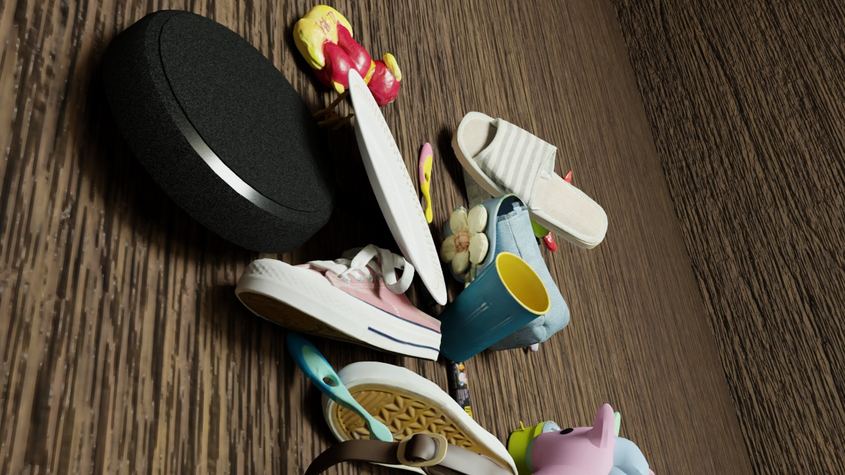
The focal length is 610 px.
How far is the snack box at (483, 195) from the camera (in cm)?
92.2
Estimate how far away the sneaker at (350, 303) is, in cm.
52.0
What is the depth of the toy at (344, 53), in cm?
66.2
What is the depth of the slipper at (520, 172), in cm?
86.4
